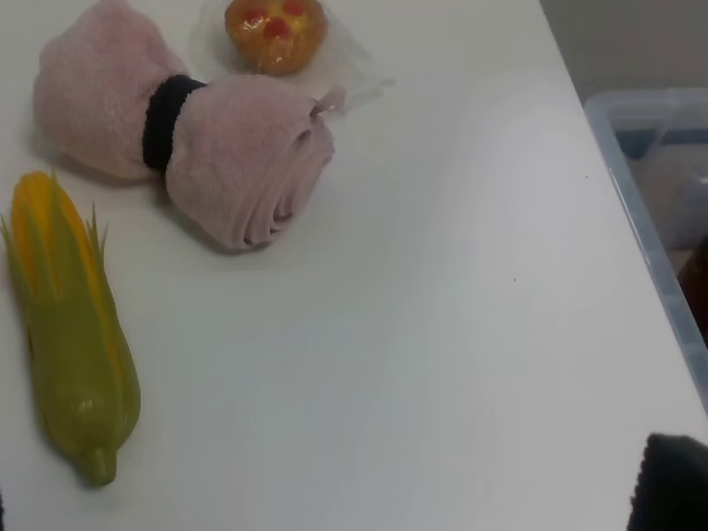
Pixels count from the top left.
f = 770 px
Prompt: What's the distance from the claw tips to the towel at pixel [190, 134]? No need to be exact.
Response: Something like 13 inches.

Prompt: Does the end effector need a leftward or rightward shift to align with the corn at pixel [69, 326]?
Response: I'm going with left.

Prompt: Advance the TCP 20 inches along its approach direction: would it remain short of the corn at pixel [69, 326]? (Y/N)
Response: N.

